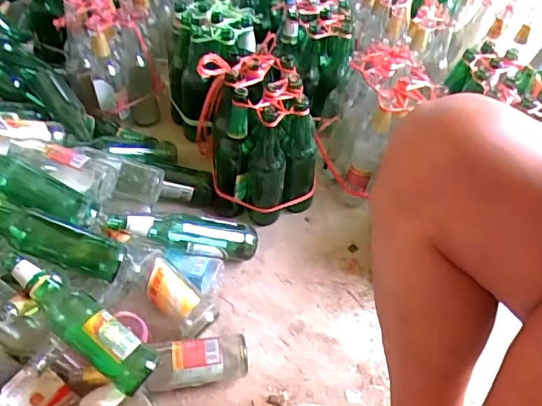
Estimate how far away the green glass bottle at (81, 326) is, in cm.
70.8
